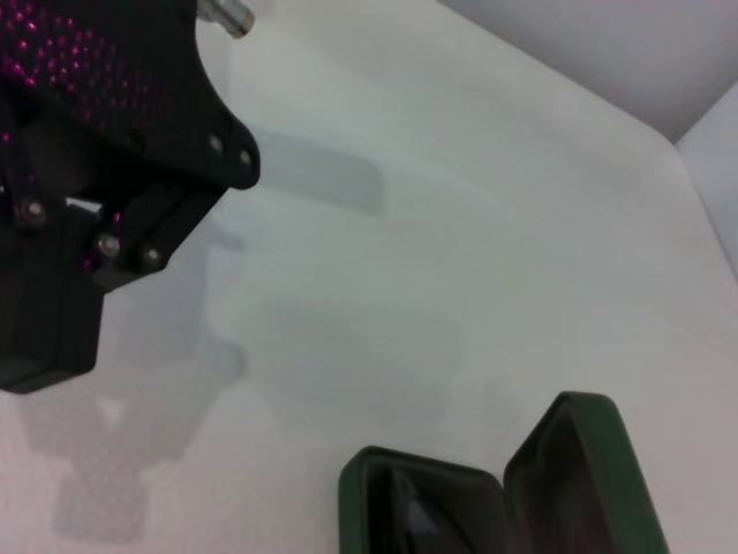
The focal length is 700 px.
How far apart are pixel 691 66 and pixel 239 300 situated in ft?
1.68

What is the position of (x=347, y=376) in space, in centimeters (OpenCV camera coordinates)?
(-1.2, 4.2, 29.9)

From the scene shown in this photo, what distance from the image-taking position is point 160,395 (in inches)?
9.76

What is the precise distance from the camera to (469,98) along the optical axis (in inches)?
20.92

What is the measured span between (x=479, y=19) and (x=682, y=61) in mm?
183

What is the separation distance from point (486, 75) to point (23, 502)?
1.570 feet

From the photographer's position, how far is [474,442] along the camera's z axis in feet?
1.03

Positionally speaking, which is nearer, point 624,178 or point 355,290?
point 355,290

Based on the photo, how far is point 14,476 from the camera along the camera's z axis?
208 mm

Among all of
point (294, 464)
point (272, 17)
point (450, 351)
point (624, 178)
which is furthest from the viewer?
point (624, 178)

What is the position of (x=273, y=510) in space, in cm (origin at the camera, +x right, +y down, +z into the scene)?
(-3.6, 8.1, 24.4)

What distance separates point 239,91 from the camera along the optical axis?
381 millimetres

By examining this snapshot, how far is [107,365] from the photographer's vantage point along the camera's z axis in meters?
0.24

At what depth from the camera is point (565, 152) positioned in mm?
567

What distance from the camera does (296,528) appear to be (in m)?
0.24

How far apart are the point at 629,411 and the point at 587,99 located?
1.210 feet

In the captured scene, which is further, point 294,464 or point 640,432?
point 640,432
